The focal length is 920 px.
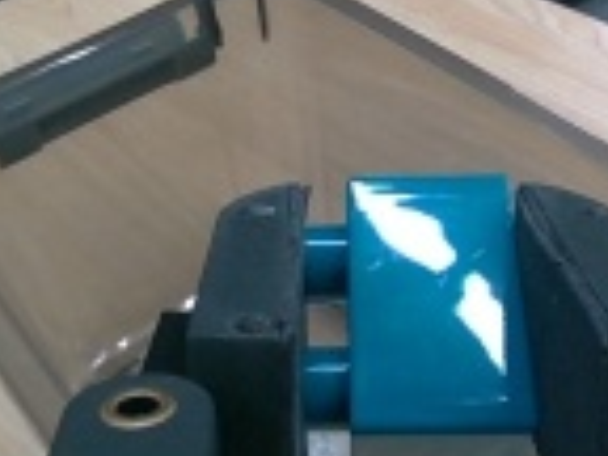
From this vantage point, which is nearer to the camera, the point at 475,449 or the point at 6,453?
the point at 475,449

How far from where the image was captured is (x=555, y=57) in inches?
19.76

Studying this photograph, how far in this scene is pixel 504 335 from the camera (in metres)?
0.093

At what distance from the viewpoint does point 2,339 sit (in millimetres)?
225

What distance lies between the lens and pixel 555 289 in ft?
0.277

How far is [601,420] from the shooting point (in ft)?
0.240

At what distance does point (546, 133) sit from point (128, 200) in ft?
0.550

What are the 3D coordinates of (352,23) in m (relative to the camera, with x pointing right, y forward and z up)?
(0.017, 0.319, 0.072)

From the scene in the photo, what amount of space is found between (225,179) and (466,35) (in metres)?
0.208

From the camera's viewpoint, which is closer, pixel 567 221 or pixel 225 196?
pixel 567 221

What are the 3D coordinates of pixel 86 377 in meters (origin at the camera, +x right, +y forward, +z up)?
(-0.087, 0.374, -0.060)

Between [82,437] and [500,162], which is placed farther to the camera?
[500,162]

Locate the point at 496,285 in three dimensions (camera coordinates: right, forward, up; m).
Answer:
(0.020, 0.096, -0.006)

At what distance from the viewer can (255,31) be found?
1.136 ft

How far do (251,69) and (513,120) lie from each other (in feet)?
0.392

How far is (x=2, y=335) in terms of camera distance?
0.739ft

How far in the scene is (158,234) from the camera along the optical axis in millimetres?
376

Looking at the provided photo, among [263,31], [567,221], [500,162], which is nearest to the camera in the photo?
[567,221]

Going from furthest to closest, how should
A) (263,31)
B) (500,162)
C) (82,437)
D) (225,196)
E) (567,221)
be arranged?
(225,196) > (263,31) > (500,162) > (567,221) > (82,437)

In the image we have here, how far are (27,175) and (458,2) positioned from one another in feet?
1.045

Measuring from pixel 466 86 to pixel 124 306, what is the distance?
0.177 metres

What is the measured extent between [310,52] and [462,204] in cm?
24.9

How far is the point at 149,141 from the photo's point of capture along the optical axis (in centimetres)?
35.1
